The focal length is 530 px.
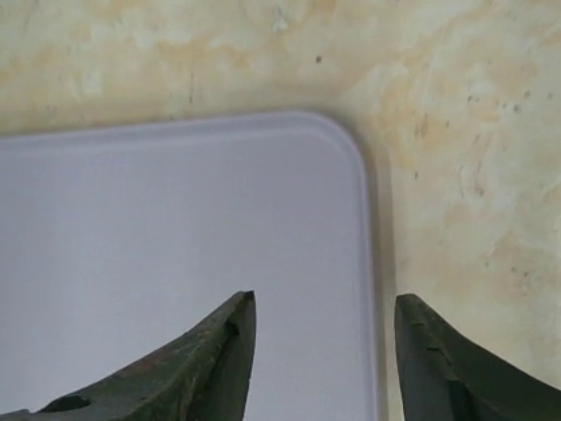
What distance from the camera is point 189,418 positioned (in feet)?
0.275

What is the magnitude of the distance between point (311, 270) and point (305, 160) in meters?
0.054

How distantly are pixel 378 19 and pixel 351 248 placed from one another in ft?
0.361

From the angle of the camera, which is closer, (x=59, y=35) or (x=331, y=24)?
(x=331, y=24)

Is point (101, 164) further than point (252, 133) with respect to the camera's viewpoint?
Yes

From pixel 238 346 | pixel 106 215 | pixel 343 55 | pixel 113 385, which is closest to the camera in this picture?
pixel 113 385

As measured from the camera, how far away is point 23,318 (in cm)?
31.7

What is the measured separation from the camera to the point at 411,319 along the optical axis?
0.120 metres

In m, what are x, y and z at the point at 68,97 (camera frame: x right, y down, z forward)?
(-0.115, -0.062, 0.305)

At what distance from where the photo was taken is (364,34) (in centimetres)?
25.2

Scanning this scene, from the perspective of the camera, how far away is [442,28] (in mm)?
240

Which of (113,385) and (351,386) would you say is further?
(351,386)

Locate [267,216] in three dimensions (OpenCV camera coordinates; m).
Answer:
(-0.006, 0.003, 0.268)

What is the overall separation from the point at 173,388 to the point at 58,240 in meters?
0.248

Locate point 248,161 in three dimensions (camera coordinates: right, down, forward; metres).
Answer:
(-0.016, -0.024, 0.270)

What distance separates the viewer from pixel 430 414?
0.320 feet

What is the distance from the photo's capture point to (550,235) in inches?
8.91

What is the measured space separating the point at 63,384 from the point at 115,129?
148 millimetres

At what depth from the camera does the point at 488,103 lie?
0.234m

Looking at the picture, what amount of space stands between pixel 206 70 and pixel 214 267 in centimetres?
10.1

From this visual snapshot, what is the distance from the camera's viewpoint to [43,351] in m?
0.313

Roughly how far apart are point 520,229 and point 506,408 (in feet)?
0.596

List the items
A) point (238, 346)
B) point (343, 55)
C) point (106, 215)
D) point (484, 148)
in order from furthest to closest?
1. point (106, 215)
2. point (343, 55)
3. point (484, 148)
4. point (238, 346)
